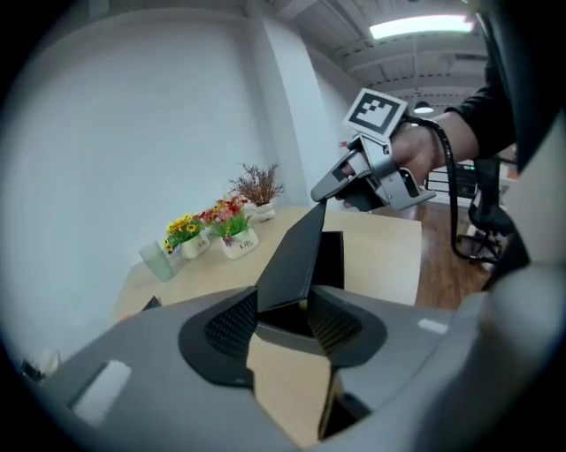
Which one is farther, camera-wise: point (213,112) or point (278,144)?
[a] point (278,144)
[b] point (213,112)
[a] point (278,144)
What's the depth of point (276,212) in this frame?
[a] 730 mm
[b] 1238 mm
[a] 730 mm
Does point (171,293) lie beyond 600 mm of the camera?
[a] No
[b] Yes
[a] No
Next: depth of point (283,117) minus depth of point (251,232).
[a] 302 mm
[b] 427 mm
[b] 427 mm
